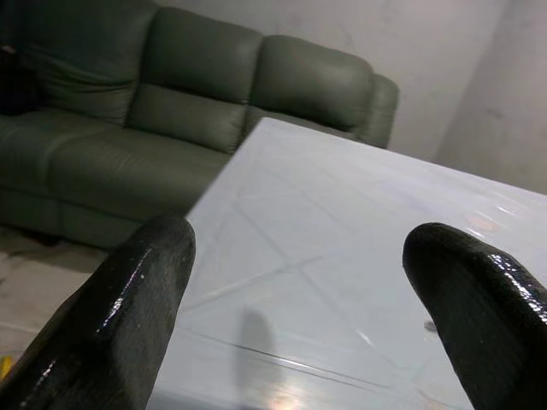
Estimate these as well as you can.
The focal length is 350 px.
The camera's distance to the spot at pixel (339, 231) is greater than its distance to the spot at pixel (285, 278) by 10.4 centimeters.
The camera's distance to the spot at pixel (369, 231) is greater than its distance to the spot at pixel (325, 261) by 9.0 centimeters.
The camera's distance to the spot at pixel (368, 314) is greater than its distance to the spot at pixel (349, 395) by 6.8 centimeters.
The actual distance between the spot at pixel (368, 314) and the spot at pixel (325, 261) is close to 6.3 centimeters.
